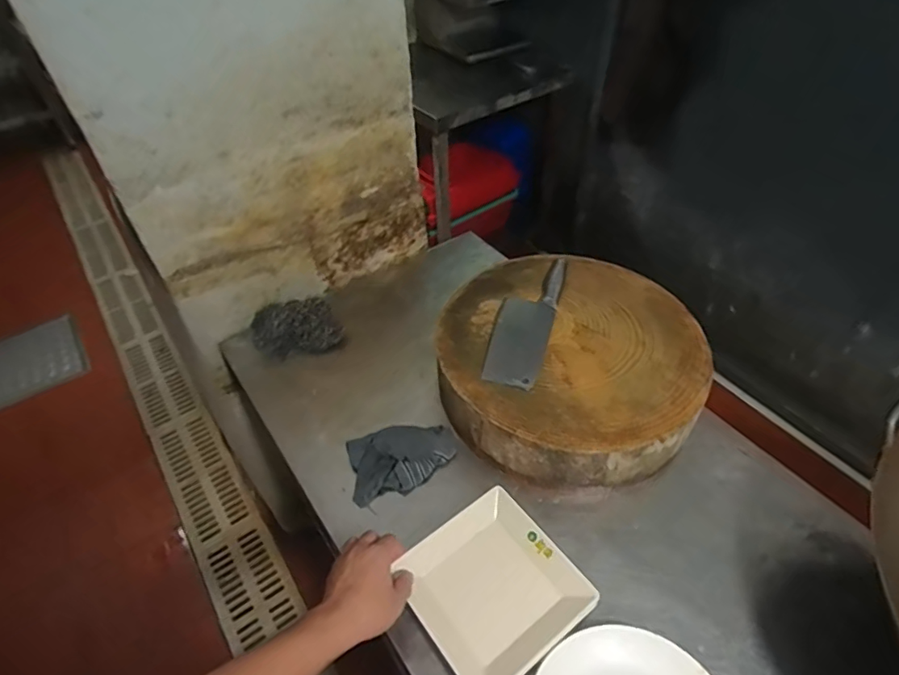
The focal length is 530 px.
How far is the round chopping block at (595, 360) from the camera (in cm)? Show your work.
Edges: (437, 370), (713, 370)
Physical span ≈ 44.5 cm
Span in the image = 713 - 437 = 276 px
Depth = focal length * physical span / span in the image = 530 * 44.5 / 276 = 85.5 cm
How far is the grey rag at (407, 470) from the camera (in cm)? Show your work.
Edges: (355, 474), (456, 442)
Physical span ≈ 16.1 cm
Span in the image = sqrt((456 - 355)^2 + (474 - 442)^2) = 106 px
Depth = focal length * physical span / span in the image = 530 * 16.1 / 106 = 80.5 cm
